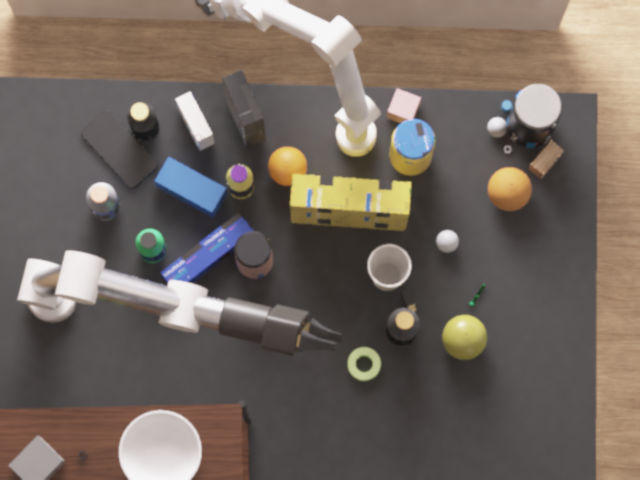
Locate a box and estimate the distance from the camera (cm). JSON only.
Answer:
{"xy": [244, 108], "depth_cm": 352.2}

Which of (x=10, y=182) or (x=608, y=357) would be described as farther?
(x=608, y=357)

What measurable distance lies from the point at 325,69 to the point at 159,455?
4.678 ft

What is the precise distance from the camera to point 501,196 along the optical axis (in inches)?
141.79

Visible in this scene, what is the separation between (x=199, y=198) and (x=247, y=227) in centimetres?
10.1

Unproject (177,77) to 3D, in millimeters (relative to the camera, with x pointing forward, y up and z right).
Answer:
(4449, 361, -317)

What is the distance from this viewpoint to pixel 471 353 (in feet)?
11.668

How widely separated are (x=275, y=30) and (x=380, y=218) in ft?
3.382

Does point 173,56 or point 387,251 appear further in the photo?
point 173,56

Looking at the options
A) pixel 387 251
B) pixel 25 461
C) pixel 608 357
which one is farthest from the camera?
pixel 608 357

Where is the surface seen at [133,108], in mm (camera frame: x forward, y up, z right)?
(3564, 234, -332)

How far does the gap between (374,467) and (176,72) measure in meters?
1.243

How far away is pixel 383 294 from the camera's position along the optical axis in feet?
11.922

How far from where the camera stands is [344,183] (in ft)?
11.522

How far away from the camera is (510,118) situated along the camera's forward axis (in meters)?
3.615

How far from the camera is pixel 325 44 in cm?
317.9

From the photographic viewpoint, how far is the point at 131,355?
3613 millimetres

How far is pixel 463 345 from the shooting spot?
11.638ft
